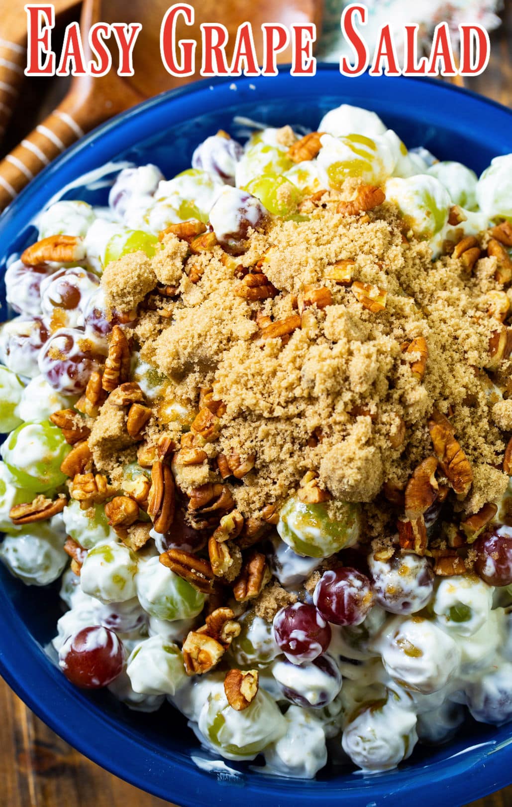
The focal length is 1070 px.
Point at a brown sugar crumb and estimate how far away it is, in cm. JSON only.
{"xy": [127, 281], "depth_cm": 31.1}
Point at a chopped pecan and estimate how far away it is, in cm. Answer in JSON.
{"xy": [450, 454], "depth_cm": 29.5}
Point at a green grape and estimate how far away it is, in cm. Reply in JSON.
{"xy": [241, 726], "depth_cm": 30.0}
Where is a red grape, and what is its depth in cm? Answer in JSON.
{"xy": [401, 583], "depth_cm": 29.5}
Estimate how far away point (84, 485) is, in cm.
31.5
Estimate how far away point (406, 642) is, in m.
0.298
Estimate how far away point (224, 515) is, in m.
0.302
